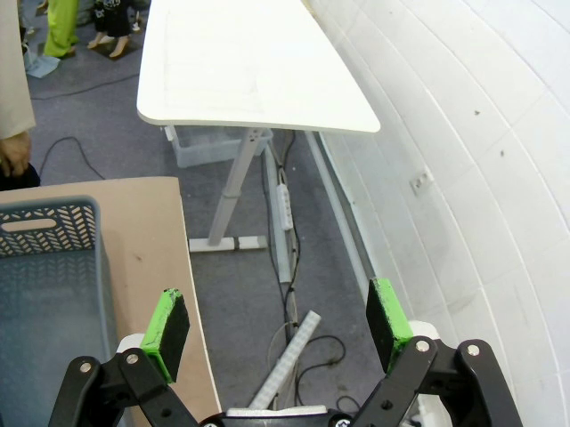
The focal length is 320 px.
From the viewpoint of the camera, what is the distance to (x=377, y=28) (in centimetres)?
137.5

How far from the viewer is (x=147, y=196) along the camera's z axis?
0.482m

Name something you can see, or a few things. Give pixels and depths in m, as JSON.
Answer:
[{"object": "white table", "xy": [249, 63], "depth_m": 0.761}]

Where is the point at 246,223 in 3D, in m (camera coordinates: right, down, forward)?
(-0.189, 0.015, 1.583)

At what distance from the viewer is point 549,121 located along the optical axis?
72.4 cm

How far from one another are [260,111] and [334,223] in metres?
1.150

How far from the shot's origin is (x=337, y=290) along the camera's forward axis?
5.085 feet

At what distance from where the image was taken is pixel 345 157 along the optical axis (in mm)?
1775

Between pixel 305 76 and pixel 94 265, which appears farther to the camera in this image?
pixel 305 76

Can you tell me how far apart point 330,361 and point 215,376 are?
1.681 feet

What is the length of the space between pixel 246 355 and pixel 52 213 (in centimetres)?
112.5

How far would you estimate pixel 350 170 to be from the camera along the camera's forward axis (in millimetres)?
1741

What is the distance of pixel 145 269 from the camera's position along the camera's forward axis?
42.6 cm

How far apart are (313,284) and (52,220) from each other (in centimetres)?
130.3

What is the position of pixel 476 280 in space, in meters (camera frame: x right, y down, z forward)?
(0.719, 0.226, 1.058)

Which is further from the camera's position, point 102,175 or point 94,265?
point 102,175

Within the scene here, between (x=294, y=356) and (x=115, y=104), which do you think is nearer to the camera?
(x=294, y=356)

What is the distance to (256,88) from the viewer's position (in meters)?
0.711
